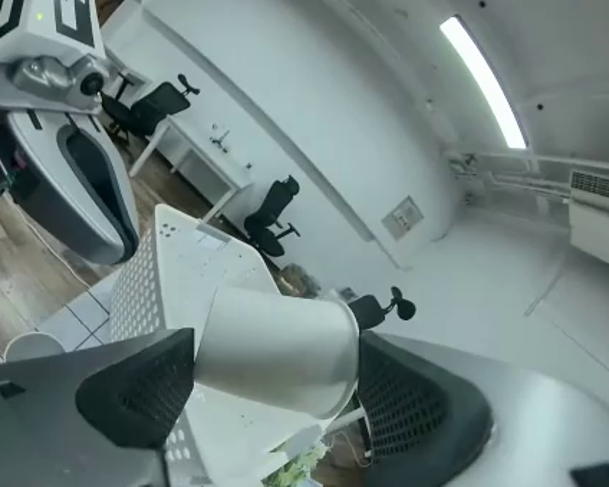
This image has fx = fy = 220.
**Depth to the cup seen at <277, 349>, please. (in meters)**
0.09

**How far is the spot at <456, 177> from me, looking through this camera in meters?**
2.96

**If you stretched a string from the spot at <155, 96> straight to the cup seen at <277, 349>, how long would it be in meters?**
2.92

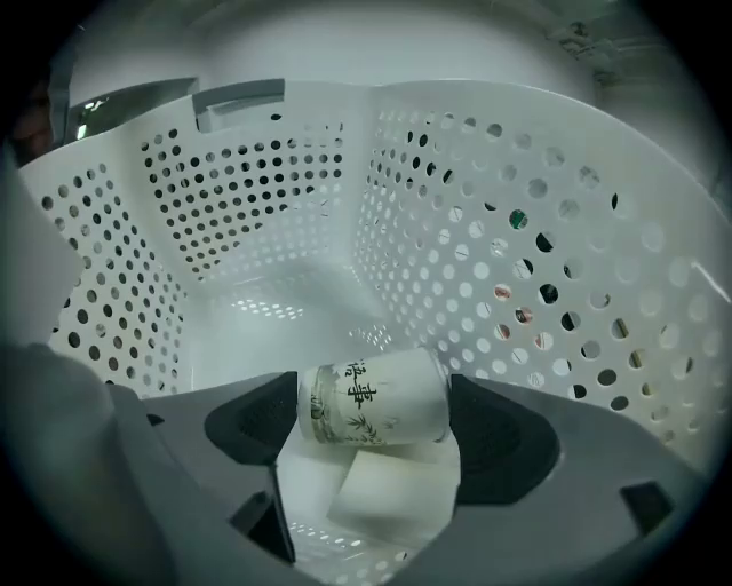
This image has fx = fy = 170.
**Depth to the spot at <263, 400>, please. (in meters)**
0.06

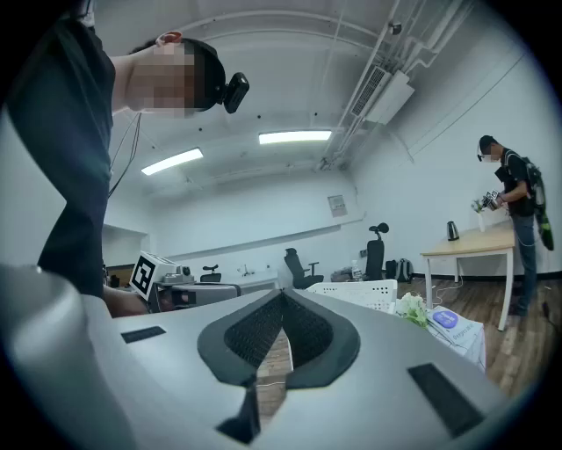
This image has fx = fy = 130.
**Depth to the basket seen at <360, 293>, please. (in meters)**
0.45

